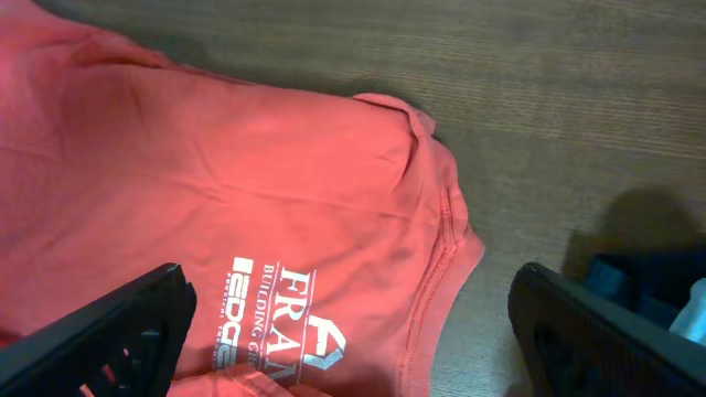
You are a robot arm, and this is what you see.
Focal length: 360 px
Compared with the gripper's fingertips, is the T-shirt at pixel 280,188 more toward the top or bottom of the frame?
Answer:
top
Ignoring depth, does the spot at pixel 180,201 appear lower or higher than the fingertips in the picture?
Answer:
higher
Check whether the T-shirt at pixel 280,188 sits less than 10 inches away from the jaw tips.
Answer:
yes
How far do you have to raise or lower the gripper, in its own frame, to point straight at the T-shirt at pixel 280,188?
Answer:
down by 1.5 inches
